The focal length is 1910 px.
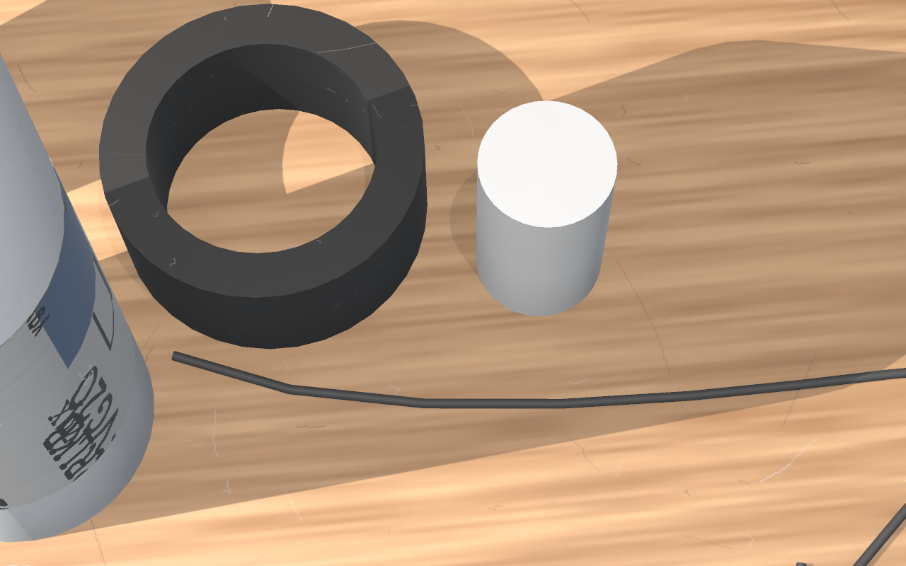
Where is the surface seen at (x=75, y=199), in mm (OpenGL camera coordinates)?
(-133, 29, -670)

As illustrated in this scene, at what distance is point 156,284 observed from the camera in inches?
24.87

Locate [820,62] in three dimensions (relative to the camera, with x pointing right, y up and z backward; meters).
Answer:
(0.132, 0.080, -0.689)

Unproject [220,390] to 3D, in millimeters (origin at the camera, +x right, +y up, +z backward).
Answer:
(-78, -36, -644)

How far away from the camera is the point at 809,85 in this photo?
0.685m

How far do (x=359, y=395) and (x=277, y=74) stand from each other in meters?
0.115

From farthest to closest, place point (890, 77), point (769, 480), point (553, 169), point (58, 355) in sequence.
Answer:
1. point (890, 77)
2. point (769, 480)
3. point (553, 169)
4. point (58, 355)

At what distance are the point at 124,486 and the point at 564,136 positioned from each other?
0.610ft

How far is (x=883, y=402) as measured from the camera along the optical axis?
2.102 feet

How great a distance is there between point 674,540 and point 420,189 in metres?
0.142

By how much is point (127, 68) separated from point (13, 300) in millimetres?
230

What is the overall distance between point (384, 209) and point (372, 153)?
0.184 ft

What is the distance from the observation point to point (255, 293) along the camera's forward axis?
0.605 metres

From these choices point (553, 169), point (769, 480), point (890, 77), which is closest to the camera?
point (553, 169)

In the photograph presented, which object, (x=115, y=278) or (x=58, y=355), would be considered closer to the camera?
(x=58, y=355)

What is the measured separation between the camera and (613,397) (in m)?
0.639

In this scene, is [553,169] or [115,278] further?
[115,278]

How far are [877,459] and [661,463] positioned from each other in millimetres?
72

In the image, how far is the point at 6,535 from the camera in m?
0.616

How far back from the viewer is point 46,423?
1.780 ft

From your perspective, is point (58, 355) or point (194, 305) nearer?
point (58, 355)

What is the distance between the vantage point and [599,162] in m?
0.590

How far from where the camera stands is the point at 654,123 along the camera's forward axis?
680 millimetres
